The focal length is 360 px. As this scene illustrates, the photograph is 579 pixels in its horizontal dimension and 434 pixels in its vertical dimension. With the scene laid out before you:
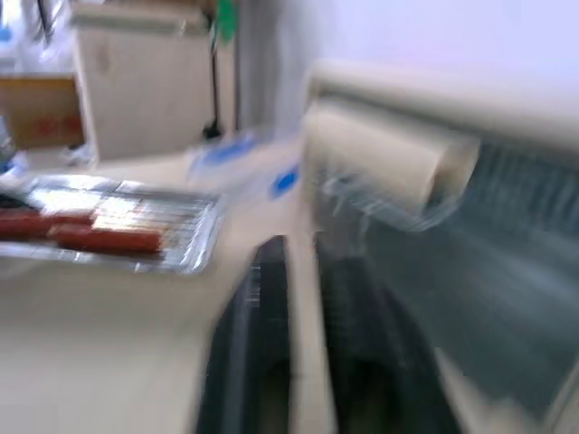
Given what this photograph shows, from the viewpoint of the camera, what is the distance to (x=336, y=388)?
2.57 inches

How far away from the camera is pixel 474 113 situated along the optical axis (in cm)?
18.6

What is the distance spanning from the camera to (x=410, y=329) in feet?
0.21

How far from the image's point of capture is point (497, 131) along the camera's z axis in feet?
0.60

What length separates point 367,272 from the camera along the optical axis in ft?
0.26

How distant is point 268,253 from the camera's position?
0.271 feet

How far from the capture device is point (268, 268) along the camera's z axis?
0.251 feet

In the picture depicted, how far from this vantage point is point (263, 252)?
83 mm

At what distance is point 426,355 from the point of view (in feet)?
0.21
